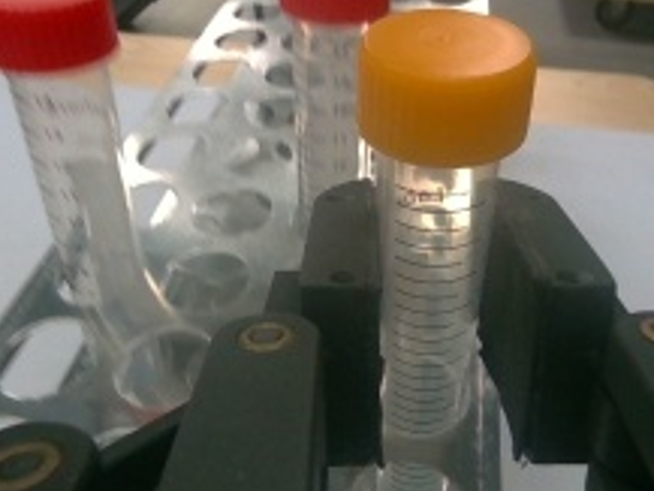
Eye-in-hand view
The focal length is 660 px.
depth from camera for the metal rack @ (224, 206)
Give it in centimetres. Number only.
16.4

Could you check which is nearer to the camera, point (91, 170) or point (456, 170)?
point (456, 170)

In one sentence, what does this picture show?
It shows a gripper's dark jaws around a clear orange-capped tube, with a metal rack and red-capped tubes behind it.

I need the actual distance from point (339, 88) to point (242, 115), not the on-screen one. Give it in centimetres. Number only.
7.0

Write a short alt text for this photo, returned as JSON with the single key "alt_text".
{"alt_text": "A dark gripper holding a clear, graduated tube with an orange cap in front of a metal rack and red-capped tubes."}

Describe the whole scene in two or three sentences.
A dark gripper holds a clear plastic tube with an orange screw cap and printed graduation lines. Behind it is a shiny metal rack with round holes, along with two clear tubes that have red caps. The rack is on a pale surface, with a light wood-coloured strip in the background.

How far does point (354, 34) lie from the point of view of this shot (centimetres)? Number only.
12.1

